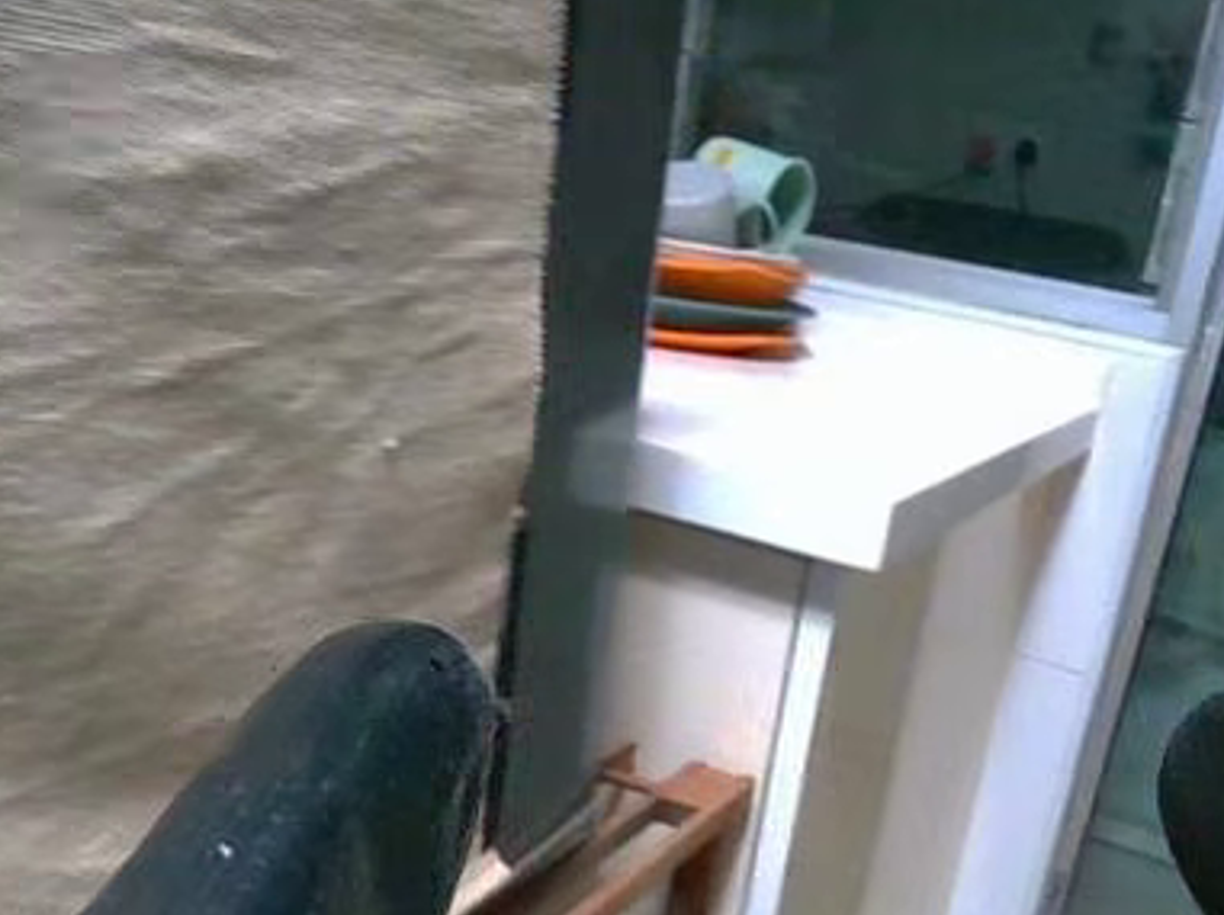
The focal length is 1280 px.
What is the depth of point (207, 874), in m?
0.06
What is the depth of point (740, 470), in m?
0.59
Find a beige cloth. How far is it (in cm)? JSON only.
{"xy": [130, 168], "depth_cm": 25.6}
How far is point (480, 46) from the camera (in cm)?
34.2
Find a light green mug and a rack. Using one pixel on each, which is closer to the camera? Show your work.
Light green mug: at (772, 184), depth: about 94.5 cm
Rack: at (669, 829), depth: about 61.6 cm
Compare the depths: 61.6 < 94.5
Closer: rack
